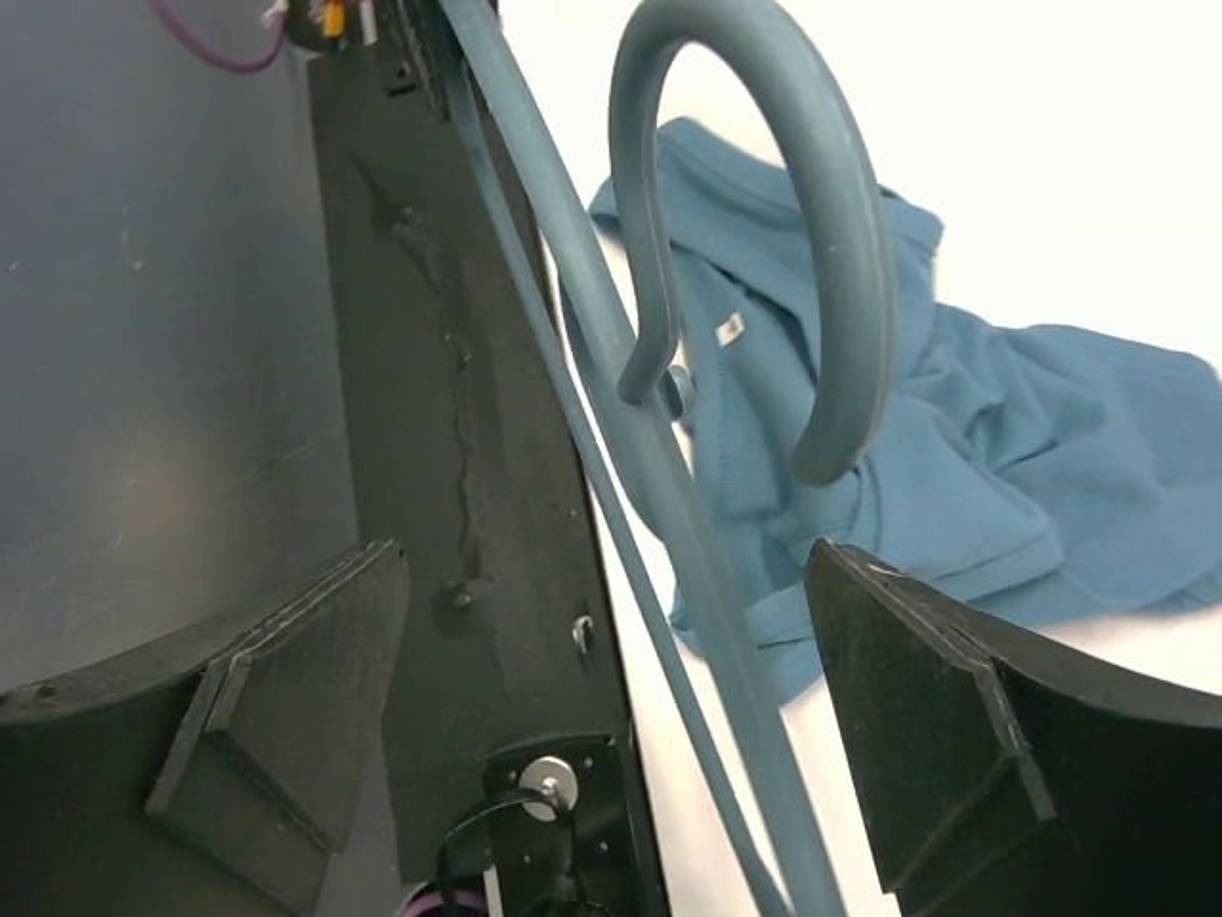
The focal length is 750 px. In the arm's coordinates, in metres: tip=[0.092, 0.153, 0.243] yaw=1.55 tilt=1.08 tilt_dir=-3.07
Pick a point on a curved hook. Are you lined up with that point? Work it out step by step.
Curved hook: pixel (757, 39)
Spot straight below the gripper: (677, 586)
Error right in the image ≈ 0.030 m
Error up in the image ≈ 0.037 m
Image right, in the arm's axes = (cos(yaw), sin(yaw)) = (cos(1.55), sin(1.55)) = (0.021, 1.000)
Image up, in the arm's axes = (-sin(yaw), cos(yaw)) = (-1.000, 0.021)
Move = error right · image right + error up · image up = 0.030 · (0.021, 1.000) + 0.037 · (-1.000, 0.021) = (-0.036, 0.031) m
Goal = tip + move = (0.092, 0.153) + (-0.036, 0.031) = (0.056, 0.184) m
Distance to move = √((-0.036)² + 0.031²) = 0.048 m
Lined up (within 0.02 m)? 0.048 ≥ 0.02, so no
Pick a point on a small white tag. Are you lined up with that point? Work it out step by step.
Small white tag: pixel (732, 329)
Spot straight below the gripper: (677, 586)
Error right in the image ≈ 0.031 m
Error up in the image ≈ 0.127 m
Image right, in the arm's axes = (cos(yaw), sin(yaw)) = (cos(1.55), sin(1.55)) = (0.021, 1.000)
Image up, in the arm's axes = (-sin(yaw), cos(yaw)) = (-1.000, 0.021)
Move = error right · image right + error up · image up = 0.031 · (0.021, 1.000) + 0.127 · (-1.000, 0.021) = (-0.126, 0.034) m
Goal = tip + move = (0.092, 0.153) + (-0.126, 0.034) = (-0.034, 0.187) m
Distance to move = √((-0.126)² + 0.034²) = 0.131 m
Lined up (within 0.02 m)? 0.131 ≥ 0.02, so no
